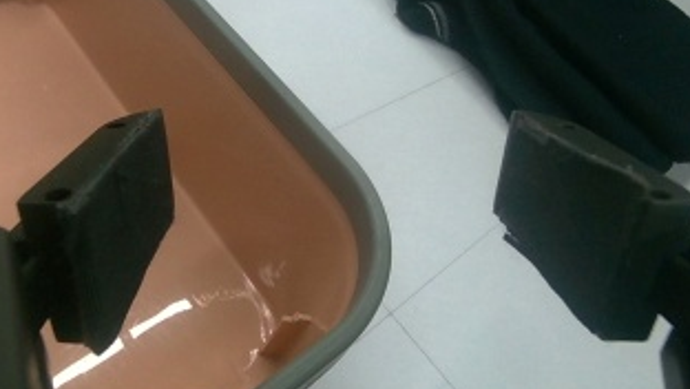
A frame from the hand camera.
How far is the spot at (346, 27) from where the picture was taken in mm? No need to be exact.
=> Approx. 316 mm.
Of the spot at (231, 204) and the spot at (540, 284), which lies nearer to the camera?
=> The spot at (231, 204).
Compute the depth difference, the spot at (458, 124) minus the spot at (193, 208). [mm] No need to be exact.
=> Approx. 88 mm.
What's the distance to the spot at (3, 248) from the camera position in mm? No need to be exact.
=> Approx. 66 mm.
Please determine how far apart the spot at (346, 27) and the spot at (458, 124) are. [mm] No need to be exact.
=> Approx. 99 mm.
distance from camera to the spot at (202, 69) in mm? No need to be exact.
=> Approx. 159 mm.
How much is the distance from the spot at (202, 69) to the spot at (3, 248) in mm? No need to be exact.
=> Approx. 106 mm.
